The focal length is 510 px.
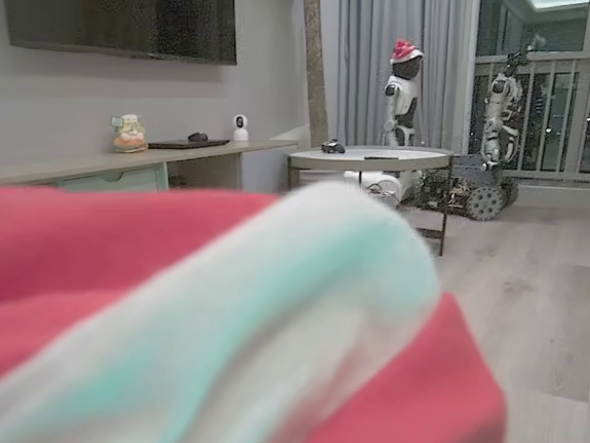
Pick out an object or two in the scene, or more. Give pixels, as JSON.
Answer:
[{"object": "low table", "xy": [365, 158]}]

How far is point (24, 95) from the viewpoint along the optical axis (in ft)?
5.959

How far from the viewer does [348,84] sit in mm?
3892

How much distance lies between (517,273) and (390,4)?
2.389 meters

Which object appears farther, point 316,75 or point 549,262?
point 316,75

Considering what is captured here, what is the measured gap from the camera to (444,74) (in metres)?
3.769

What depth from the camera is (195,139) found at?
7.942 feet

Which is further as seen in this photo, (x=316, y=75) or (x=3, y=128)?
(x=316, y=75)

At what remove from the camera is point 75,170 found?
5.308 feet

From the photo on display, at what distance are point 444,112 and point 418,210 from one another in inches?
33.12

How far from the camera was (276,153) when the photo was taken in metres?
2.559

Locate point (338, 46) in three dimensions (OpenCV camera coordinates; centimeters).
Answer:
(30.6, -124.0, 383.4)

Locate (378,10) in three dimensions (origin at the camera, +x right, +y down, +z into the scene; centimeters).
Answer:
(58.0, -146.6, 378.0)

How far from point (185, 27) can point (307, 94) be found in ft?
3.093

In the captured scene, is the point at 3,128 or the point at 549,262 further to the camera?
the point at 549,262

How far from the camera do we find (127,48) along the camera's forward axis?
213.0 cm

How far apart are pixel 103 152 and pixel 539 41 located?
311.1 cm

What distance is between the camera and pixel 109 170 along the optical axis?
171.3 centimetres
